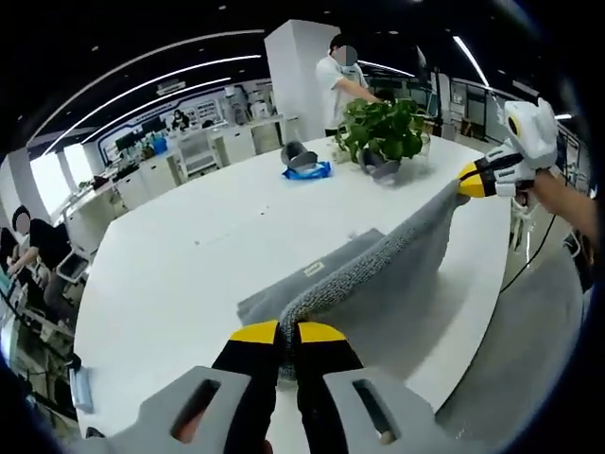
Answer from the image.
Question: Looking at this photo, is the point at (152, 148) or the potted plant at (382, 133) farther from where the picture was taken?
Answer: The point at (152, 148).

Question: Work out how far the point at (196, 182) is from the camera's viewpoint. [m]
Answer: 0.896 m.

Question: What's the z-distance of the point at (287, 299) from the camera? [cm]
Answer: 32.4 cm.

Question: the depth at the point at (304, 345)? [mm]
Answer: 78 mm.

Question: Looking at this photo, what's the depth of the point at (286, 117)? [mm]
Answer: 2839 mm.

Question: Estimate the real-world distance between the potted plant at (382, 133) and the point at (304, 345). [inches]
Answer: 28.3 in.

